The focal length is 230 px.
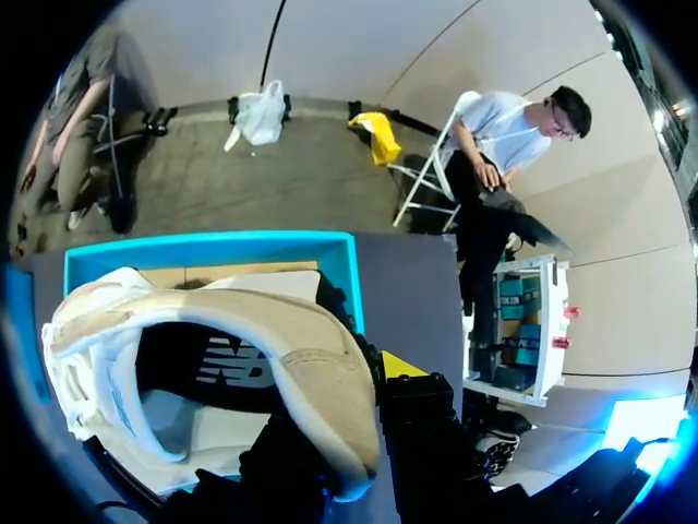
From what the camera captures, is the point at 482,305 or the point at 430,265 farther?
the point at 482,305

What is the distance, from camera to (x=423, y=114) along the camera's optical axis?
4.821 ft

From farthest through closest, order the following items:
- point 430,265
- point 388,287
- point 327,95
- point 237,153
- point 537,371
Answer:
point 327,95 > point 237,153 > point 537,371 > point 430,265 > point 388,287

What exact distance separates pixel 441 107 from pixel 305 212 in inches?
51.41

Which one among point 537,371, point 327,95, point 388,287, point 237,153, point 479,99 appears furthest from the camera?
point 327,95

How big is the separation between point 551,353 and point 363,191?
143.5cm

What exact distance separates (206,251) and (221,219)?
93.2 cm

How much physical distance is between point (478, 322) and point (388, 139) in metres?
1.283

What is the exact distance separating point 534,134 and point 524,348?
1.121 m

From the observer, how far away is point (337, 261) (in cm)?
26.4

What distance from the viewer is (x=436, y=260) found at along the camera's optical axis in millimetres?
477

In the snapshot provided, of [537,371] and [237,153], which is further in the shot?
[237,153]

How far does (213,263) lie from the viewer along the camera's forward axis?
275 mm

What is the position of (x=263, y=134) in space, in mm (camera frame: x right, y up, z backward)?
(-574, 757, -1051)

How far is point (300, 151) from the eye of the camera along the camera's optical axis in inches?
46.80

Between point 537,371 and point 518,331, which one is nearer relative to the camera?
point 537,371

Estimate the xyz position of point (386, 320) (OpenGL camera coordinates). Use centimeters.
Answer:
(3.9, -9.3, -40.6)

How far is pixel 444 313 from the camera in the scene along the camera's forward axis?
0.467 meters

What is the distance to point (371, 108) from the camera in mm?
1361

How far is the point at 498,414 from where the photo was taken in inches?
42.99

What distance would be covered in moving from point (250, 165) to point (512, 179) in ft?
4.682

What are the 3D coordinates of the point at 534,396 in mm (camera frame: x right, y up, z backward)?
(910, -686, -832)

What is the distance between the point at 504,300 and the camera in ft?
3.829
